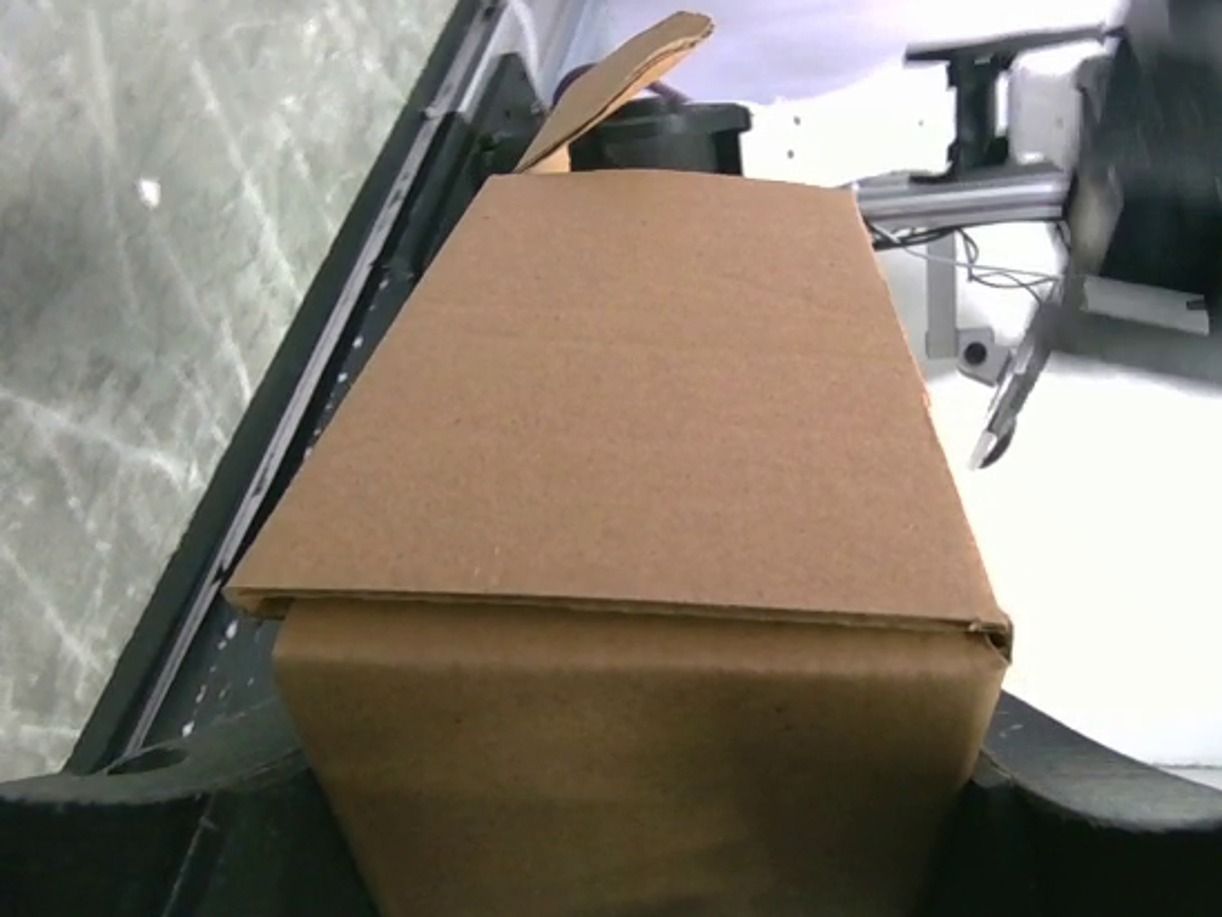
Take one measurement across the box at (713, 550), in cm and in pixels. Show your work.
Actual size: about 6.0 cm
Edges: (304, 742), (937, 446)
Apparent size = sqrt((937 - 304)^2 + (742 - 446)^2) = 699 px
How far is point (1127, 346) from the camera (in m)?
0.233
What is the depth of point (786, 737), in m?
0.067
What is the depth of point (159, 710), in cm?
29.3
